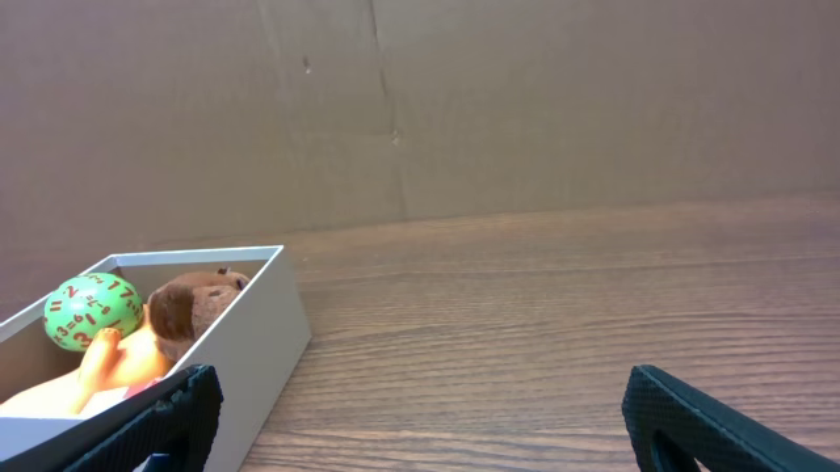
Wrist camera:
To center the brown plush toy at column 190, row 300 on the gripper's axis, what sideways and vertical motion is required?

left by 16.5 centimetres, down by 10.1 centimetres

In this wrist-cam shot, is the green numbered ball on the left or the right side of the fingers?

left

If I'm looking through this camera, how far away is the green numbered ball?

33.8 centimetres

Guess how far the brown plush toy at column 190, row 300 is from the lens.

30.8 centimetres

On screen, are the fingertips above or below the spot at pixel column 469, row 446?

above

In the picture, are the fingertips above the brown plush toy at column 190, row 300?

no

